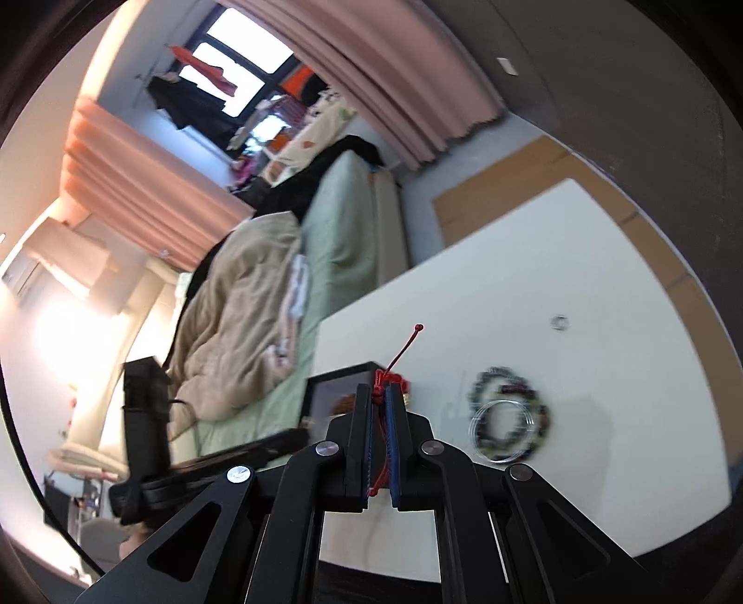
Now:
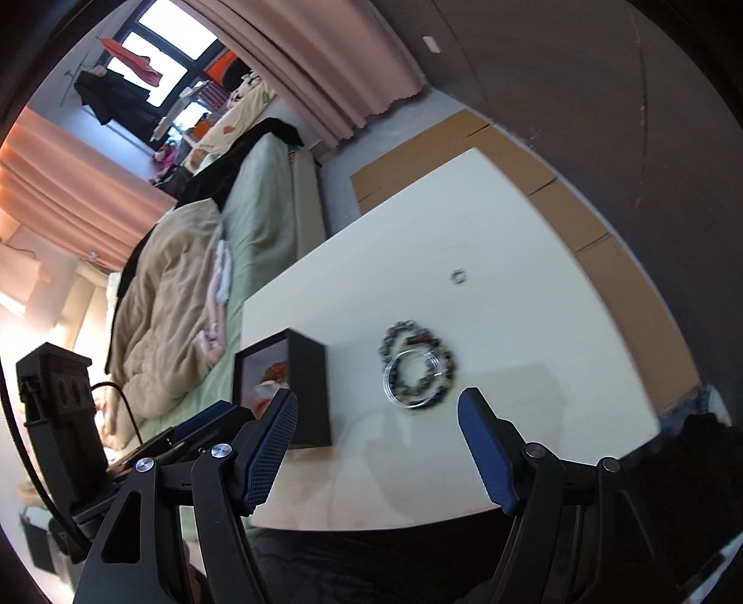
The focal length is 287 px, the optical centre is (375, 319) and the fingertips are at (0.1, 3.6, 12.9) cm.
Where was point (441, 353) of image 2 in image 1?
[536, 407]
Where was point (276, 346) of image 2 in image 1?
[355, 377]
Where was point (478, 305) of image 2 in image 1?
[578, 356]
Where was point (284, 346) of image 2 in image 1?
[364, 378]
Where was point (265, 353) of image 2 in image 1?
[341, 382]
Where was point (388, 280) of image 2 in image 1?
[482, 319]
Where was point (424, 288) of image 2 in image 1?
[520, 331]
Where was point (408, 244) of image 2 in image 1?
[506, 281]
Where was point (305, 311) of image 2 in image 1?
[386, 340]
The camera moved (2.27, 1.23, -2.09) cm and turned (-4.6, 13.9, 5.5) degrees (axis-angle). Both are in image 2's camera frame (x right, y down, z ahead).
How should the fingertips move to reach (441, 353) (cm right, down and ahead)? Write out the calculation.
In image 1: (536, 407)
Lens distortion: too large to triangulate
Depth ≈ 24.0 cm
Right of the camera = (x - centre x) · depth / focal length = (441 - 375) · 24.0 / 287 = 5.5 cm
Down from the camera = (y - centre y) · depth / focal length = (353 - 319) · 24.0 / 287 = 2.8 cm
Offset = (right, down, depth) - fingertips = (5.5, 2.8, 24.0) - (0.1, 3.6, 12.9) = (5.4, -0.8, 11.1) cm
Between the fingers? no
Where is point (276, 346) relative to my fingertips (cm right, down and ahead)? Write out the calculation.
In image 1: (355, 377)
Lens distortion: small
Without the rotation = (355, 377) rotated by (4.6, -13.9, -5.5) degrees = (288, 360)
Shift in y = 360 - 346 = 14 px
Pixels from centre = 360 - 319 = 41 px
Depth = (focal length · move down - pixels from centre · move ahead) / shift = (287 · 1.23 - 41 · (-2.09)) / 14 = (353.01 - (-85.69)) / 14 = 438.7 / 14 = 31.3 cm
Right of the camera ≈ -11.3 cm
Down from the camera ≈ 3.0 cm
Offset = (right, down, depth) - fingertips = (-11.3, 3.0, 31.3) - (0.1, 3.6, 12.9) = (-11.4, -0.6, 18.4) cm
Between the fingers? no
